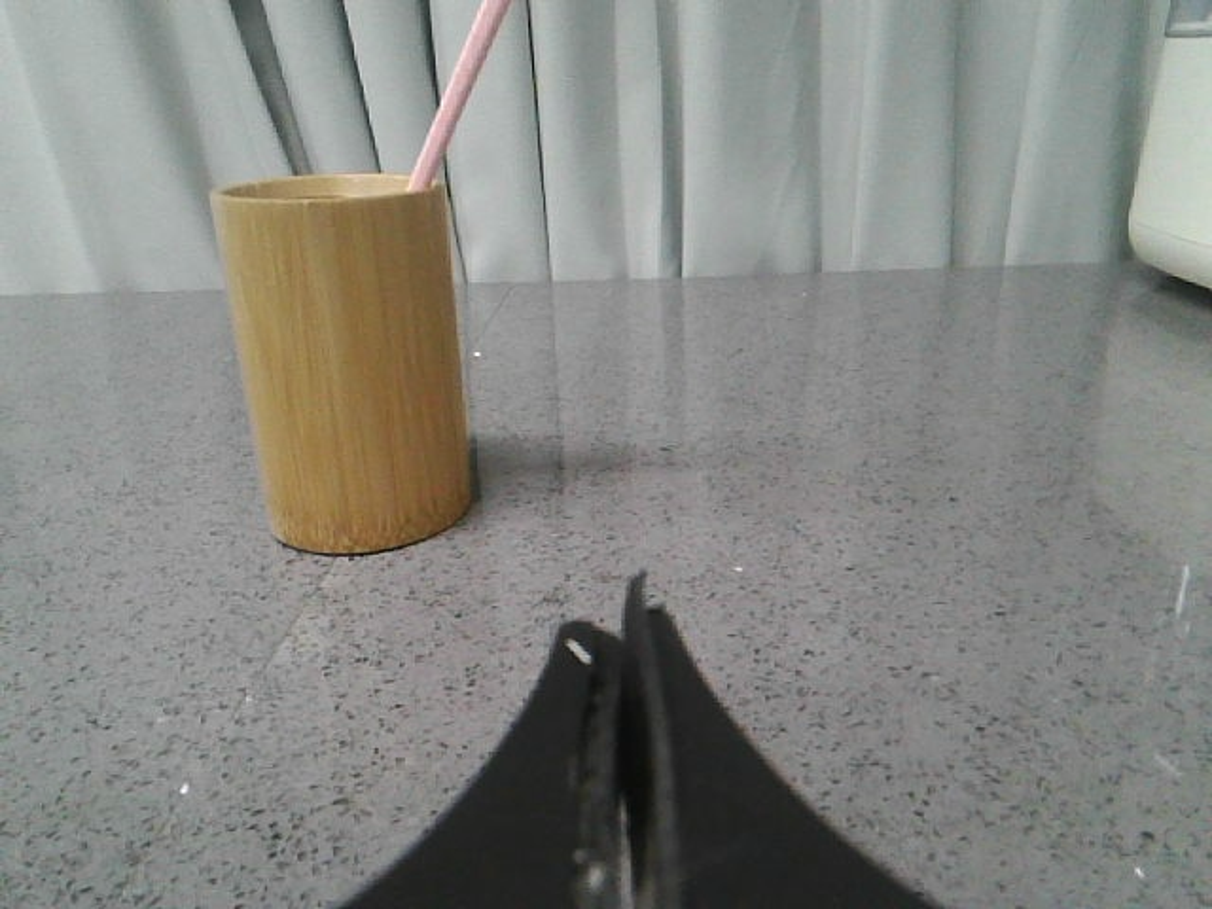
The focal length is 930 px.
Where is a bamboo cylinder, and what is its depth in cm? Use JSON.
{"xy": [334, 256], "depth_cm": 31.0}
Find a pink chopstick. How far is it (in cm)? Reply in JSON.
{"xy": [474, 46], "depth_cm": 31.0}
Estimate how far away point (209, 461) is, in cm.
44.2
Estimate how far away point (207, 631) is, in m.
0.306
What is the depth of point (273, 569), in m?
0.343
